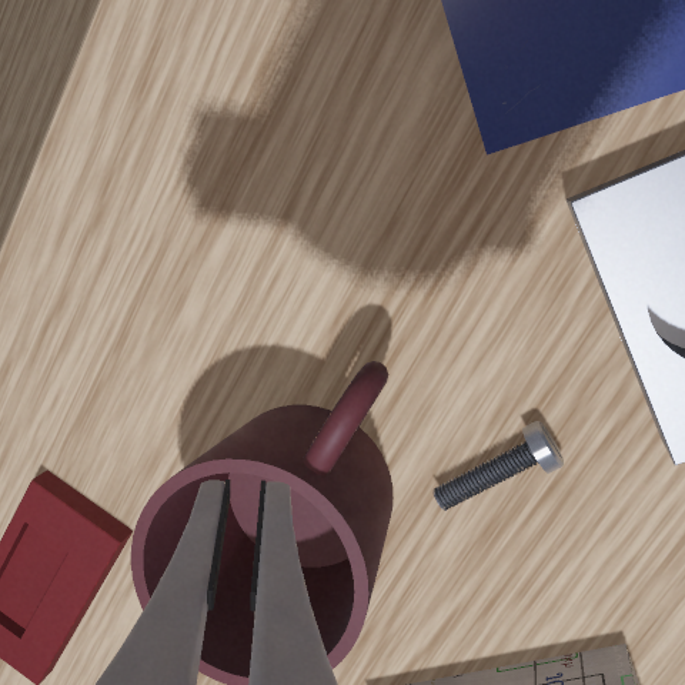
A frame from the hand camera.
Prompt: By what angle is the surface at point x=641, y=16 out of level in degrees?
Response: 15

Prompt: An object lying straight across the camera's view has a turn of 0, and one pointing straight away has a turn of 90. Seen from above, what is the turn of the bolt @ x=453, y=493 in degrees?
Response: 33

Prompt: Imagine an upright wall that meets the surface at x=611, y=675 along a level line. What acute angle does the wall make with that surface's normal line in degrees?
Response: 90

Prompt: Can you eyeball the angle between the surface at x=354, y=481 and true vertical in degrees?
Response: 3

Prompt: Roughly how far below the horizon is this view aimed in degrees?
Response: 73

